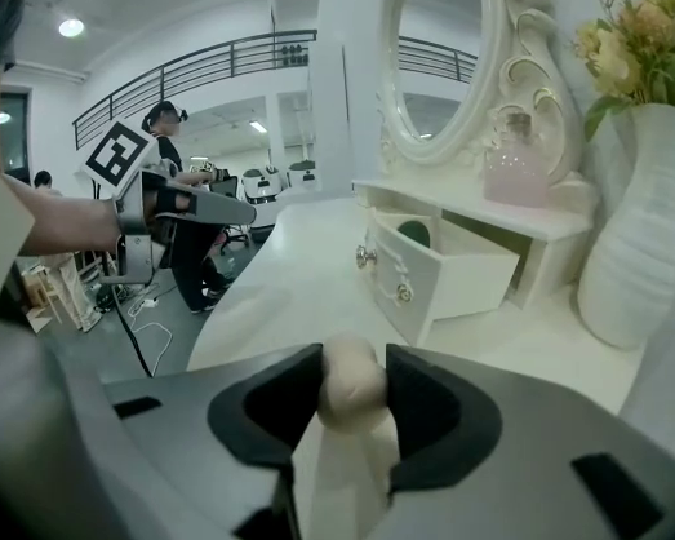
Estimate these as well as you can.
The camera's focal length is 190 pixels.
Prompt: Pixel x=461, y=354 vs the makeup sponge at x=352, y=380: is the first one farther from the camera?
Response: Yes.

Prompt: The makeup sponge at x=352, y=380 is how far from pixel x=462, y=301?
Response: Approx. 4.5 inches.

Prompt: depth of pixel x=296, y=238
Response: Approx. 16.6 inches.

